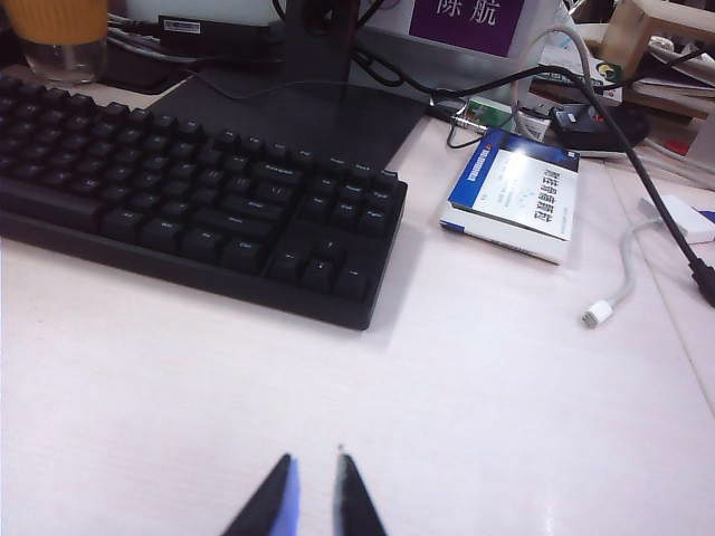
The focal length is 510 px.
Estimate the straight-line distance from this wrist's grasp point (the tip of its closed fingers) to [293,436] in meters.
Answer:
0.149

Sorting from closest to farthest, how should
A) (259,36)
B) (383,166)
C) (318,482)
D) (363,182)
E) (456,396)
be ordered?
(318,482)
(456,396)
(363,182)
(383,166)
(259,36)

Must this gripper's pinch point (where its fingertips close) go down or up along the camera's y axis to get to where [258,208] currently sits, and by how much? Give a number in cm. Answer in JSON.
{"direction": "up", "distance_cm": 7.6}

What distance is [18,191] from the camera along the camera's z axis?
299 millimetres

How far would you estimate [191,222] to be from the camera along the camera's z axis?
0.305 m

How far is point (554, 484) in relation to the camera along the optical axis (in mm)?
239

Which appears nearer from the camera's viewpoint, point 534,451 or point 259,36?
point 534,451

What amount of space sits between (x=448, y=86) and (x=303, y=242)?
1.204ft

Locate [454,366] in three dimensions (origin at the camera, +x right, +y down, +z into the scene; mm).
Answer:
(49, 55, 287)

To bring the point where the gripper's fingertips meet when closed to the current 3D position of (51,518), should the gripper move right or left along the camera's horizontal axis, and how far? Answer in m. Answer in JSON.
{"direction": "left", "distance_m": 0.110}

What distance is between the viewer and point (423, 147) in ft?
1.700

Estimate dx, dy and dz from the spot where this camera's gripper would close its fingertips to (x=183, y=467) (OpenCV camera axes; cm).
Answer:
(-6.9, 4.6, 12.2)

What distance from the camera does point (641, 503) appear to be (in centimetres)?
23.9

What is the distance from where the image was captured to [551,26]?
20.93 inches

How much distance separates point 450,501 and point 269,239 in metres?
0.170

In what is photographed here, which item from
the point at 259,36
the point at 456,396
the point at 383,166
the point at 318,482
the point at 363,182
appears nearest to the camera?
the point at 318,482

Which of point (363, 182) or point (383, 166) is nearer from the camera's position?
point (363, 182)

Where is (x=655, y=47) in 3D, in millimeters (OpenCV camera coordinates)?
(339, -262, 599)

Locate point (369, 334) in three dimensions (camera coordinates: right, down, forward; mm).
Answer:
(1, 38, 296)

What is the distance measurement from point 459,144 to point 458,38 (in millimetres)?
119

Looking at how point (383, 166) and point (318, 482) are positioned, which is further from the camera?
point (383, 166)

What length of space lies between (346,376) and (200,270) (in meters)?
0.103

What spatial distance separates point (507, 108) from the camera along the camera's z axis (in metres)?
0.575

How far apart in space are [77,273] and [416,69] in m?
0.432

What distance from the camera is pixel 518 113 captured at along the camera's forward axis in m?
0.564

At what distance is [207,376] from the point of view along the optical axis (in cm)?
25.4

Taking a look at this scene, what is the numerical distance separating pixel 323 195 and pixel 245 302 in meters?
0.089
